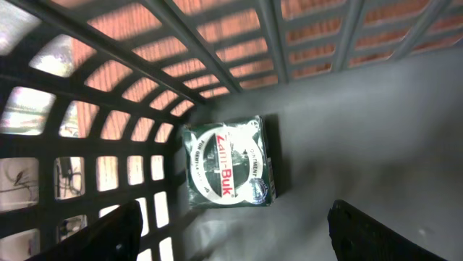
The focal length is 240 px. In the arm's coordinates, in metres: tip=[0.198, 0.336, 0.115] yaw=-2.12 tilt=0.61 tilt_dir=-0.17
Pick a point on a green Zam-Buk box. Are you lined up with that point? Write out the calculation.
Green Zam-Buk box: pixel (228, 162)
Going straight down, the gripper lands at: (256, 190)
Offset right in the picture ≈ -0.020 m
Offset up in the picture ≈ 0.019 m
Picture right, in the arm's axes = (cos(yaw), sin(yaw)) = (cos(-2.12), sin(-2.12)) = (-0.522, -0.853)
Picture up, in the arm's axes = (-sin(yaw), cos(yaw)) = (0.853, -0.522)
Move = offset right × picture right + offset up × picture up = -0.020 × (-0.522, -0.853) + 0.019 × (0.853, -0.522) = (0.027, 0.007) m
Goal = tip + move = (0.198, 0.336) + (0.027, 0.007) = (0.225, 0.343) m
Distance to move = √(0.027² + 0.007²) = 0.028 m
Lined up (within 0.02 m)? 0.028 ≥ 0.02, so no
